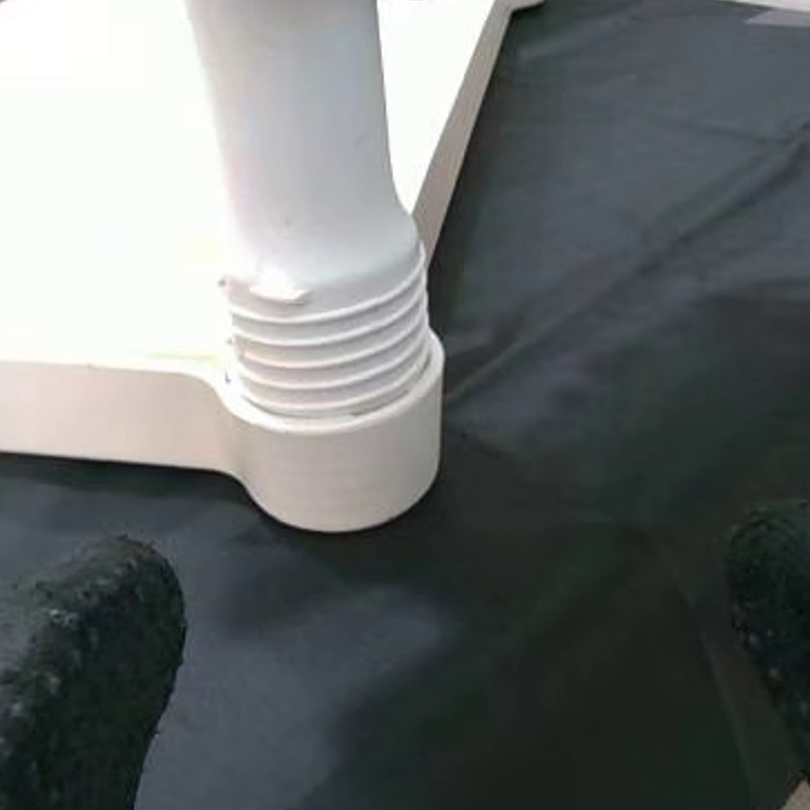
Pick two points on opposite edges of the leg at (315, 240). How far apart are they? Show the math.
Actual span ~ 4.2 cm
Opposite edges: (230, 250), (419, 230)
Apparent span = sqrt((419 - 230)**2 + (250 - 230)**2) = 190 px
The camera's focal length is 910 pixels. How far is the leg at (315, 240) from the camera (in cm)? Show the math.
Depth = focal length * actual span / apparent span = 910 * 4.2 / 190 = 20.1 cm
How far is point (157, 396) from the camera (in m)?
0.248
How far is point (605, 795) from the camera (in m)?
0.205
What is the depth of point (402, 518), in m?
0.243
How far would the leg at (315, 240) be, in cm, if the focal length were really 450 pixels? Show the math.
Depth = focal length * actual span / apparent span = 450 * 4.2 / 190 = 9.9 cm
